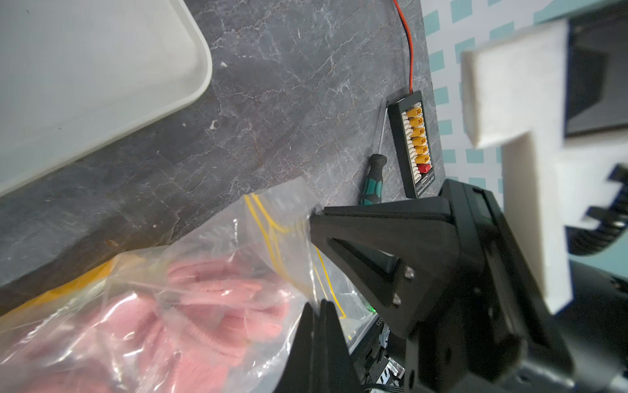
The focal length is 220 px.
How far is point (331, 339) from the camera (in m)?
0.07
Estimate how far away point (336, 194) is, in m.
0.26
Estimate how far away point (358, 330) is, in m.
0.31
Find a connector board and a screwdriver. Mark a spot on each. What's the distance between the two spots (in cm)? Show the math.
Connector board: pixel (406, 113), depth ≈ 31.2 cm
Screwdriver: pixel (374, 183), depth ≈ 27.6 cm
Gap in the image plane ≈ 10.9 cm
Depth gap = 31.2 - 27.6 = 3.6 cm
Straight-line distance = √(gap in the image plane² + depth gap²) = √(10.9² + 3.6²) = 11.5 cm
